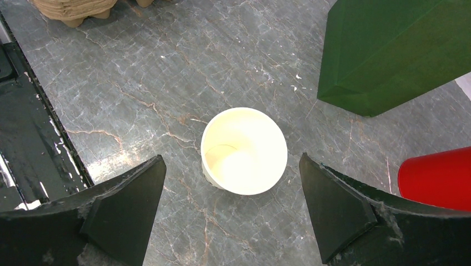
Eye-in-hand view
The lateral shift required before the jaws line up with the white paper cup at pixel [244, 149] is 0.6in right.
